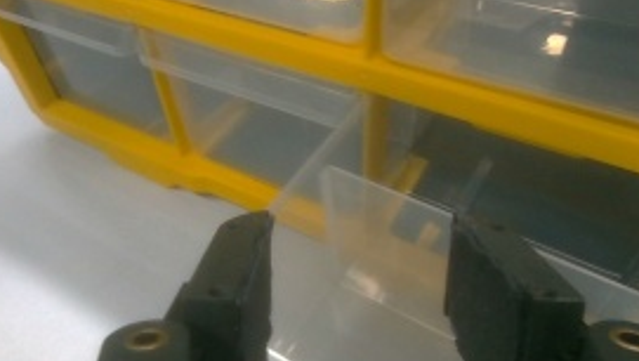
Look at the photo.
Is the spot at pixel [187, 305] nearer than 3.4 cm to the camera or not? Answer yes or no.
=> No
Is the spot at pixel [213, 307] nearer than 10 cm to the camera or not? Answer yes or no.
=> Yes
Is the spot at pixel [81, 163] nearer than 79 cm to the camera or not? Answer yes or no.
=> Yes
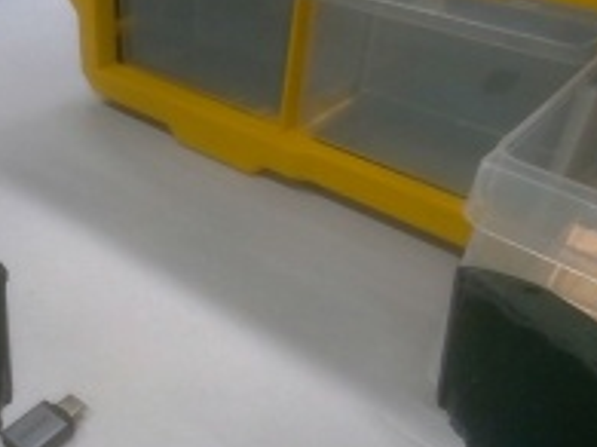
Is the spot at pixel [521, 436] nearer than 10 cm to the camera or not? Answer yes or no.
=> Yes
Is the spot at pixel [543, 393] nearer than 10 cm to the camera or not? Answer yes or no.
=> Yes
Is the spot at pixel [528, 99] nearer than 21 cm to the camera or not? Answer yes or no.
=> No
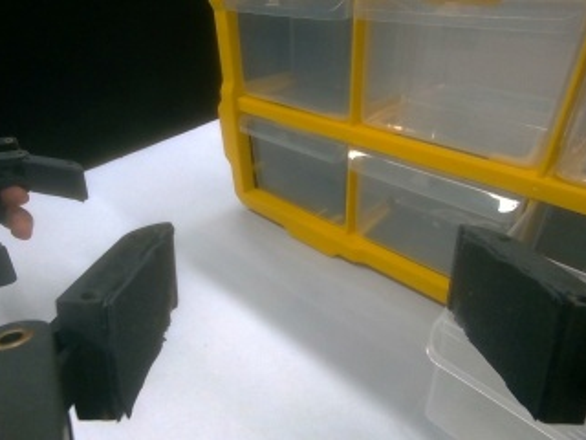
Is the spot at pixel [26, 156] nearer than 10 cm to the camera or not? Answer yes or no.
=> No
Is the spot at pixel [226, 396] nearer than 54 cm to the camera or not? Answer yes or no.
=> Yes
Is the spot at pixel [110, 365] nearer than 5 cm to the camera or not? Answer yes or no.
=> No
